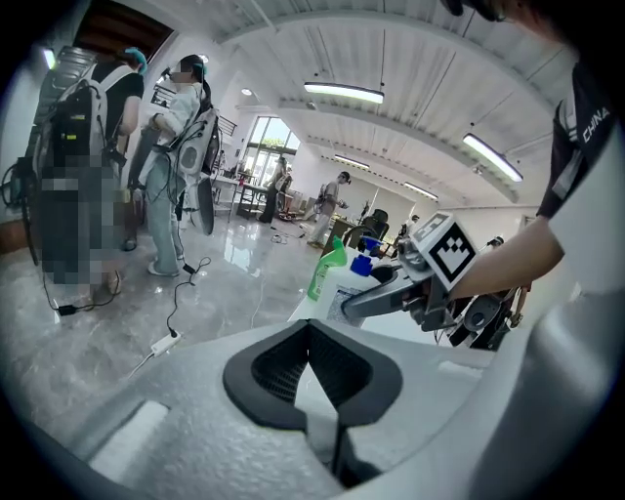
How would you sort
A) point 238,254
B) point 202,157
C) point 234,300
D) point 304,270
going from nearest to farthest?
1. point 202,157
2. point 234,300
3. point 238,254
4. point 304,270

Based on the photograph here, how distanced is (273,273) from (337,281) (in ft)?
5.13

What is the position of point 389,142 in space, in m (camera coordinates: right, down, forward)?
(1.946, -2.608, 2.909)

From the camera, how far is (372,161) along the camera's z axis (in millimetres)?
3995

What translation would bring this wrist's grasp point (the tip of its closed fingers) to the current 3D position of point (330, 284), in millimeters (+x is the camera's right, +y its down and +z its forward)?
(21, -1, 96)

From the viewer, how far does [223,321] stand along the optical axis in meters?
0.86

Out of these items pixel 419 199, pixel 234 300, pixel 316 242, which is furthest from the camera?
pixel 419 199

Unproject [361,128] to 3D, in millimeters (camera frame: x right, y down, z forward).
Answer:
(1227, -2835, 2821)

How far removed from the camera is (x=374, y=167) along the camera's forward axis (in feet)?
14.01

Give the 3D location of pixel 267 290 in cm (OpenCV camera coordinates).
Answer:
(-41.3, 41.1, 136.1)

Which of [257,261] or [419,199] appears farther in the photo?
[419,199]

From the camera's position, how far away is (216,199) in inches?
104.87

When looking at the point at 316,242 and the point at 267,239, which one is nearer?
the point at 267,239

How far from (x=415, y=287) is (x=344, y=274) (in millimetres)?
96

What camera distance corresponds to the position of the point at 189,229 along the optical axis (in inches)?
70.49

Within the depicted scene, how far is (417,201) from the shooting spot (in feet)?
14.08

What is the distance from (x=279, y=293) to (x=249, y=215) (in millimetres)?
2503

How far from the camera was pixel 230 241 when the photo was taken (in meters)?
1.98

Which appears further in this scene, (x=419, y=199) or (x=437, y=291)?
(x=419, y=199)

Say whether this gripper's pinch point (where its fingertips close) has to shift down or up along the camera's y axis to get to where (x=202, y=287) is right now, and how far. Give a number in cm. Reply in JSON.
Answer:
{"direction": "down", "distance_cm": 27.4}

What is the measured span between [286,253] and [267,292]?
42.19 inches

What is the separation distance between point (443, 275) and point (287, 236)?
3.10 meters

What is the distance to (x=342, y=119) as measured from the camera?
2748 millimetres

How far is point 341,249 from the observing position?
46.2cm

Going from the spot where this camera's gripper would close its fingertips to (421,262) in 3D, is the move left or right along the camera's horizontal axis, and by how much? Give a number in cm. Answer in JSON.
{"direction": "right", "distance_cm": 13.2}

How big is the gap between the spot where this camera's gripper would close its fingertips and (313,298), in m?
0.43

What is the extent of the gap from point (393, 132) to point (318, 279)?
334.0 cm
